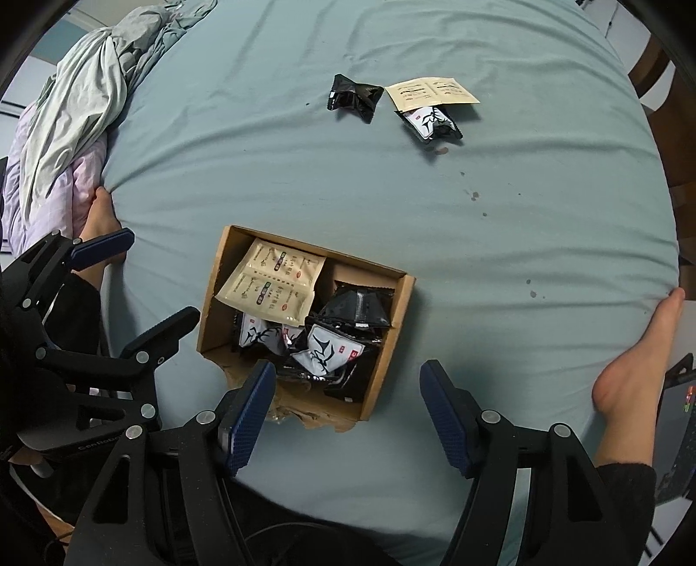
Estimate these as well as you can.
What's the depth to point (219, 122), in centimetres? about 30.1 cm
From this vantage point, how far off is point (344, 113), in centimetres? about 26.8 cm
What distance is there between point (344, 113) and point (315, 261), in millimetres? about 185 mm
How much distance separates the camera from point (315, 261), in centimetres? about 25.7 cm
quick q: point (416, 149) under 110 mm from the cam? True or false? false
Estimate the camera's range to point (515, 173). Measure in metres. about 0.232 m
